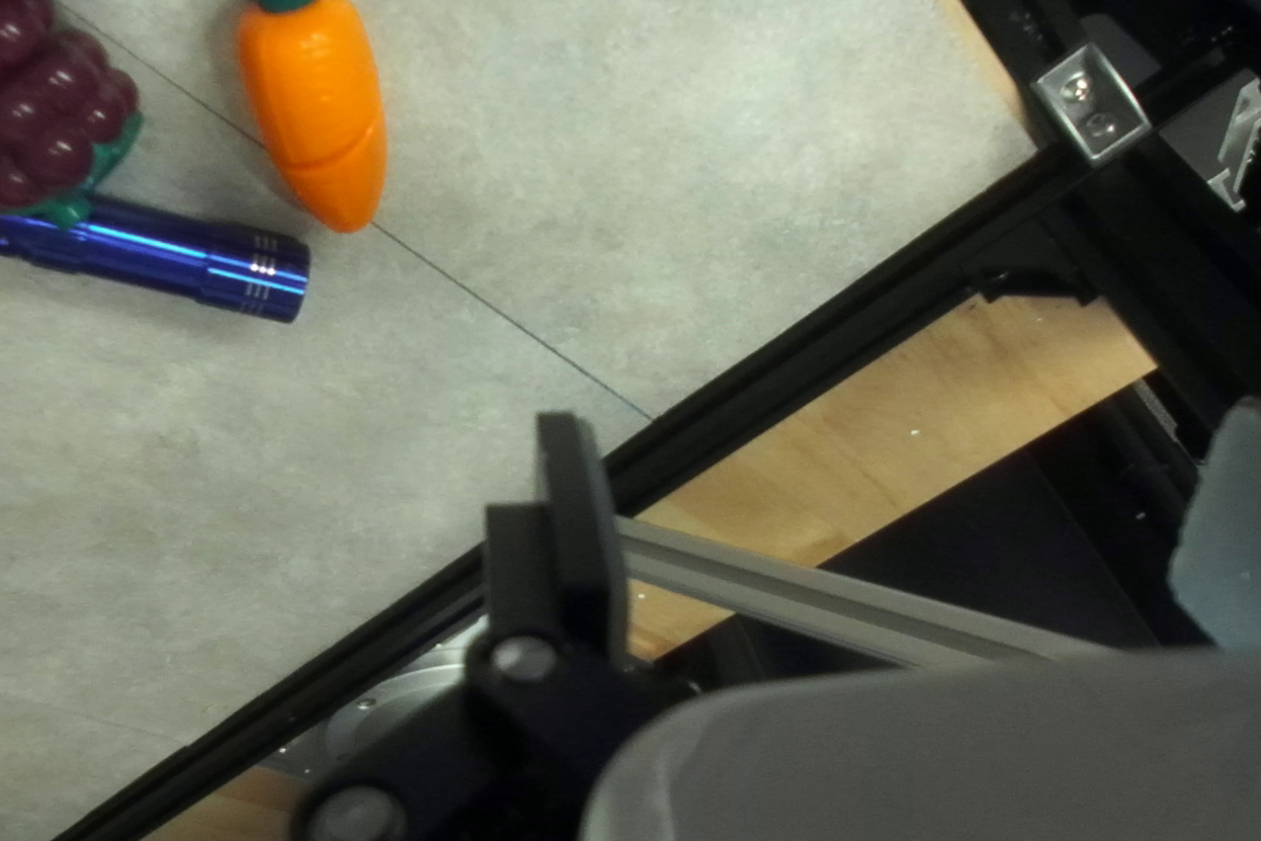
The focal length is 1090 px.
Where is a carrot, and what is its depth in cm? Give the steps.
Position in the image: (309, 72)
Edge pixels: (250, 101), (374, 66)
Span in pixels = sqrt((374 - 250)^2 + (101 - 66)^2) = 129 px
Physical span: about 3.2 cm
Depth = focal length * physical span / span in pixels = 1090 * 3.2 / 129 = 27.0 cm
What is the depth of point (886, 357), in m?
0.421
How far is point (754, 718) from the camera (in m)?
0.079
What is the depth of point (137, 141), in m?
0.306
